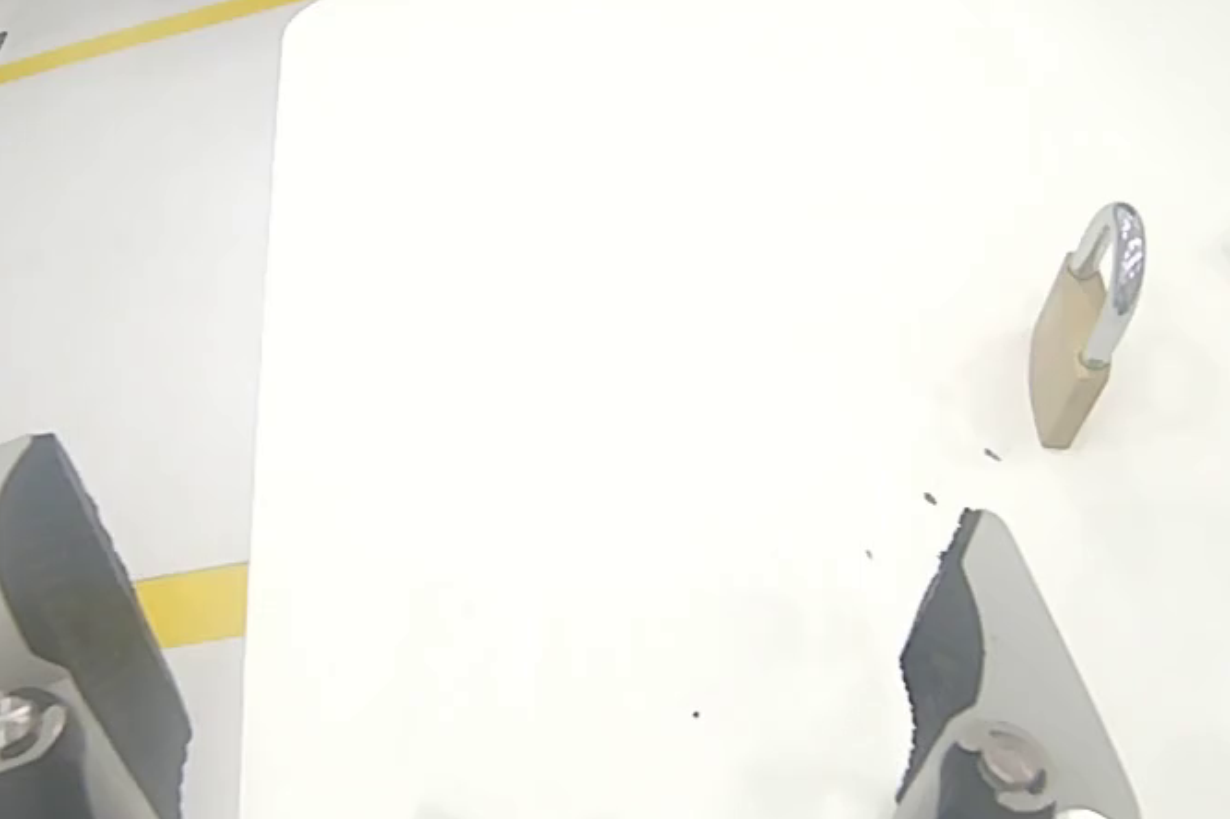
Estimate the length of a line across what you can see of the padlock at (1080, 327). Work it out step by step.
True size ≈ 6.7 cm
Opposite edges: (1037, 436), (1130, 205)
Size in pixels = sqrt((1130 - 1037)^2 + (436 - 205)^2) = 249 px
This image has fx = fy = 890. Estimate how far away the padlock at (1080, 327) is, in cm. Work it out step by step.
Depth = focal length * true size / size in pixels = 890 * 6.7 / 249 = 23.9 cm
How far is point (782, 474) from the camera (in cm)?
26.1
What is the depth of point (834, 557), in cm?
24.4
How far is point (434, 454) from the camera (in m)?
0.289
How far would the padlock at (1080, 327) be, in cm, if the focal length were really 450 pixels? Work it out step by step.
Depth = focal length * true size / size in pixels = 450 * 6.7 / 249 = 12.1 cm
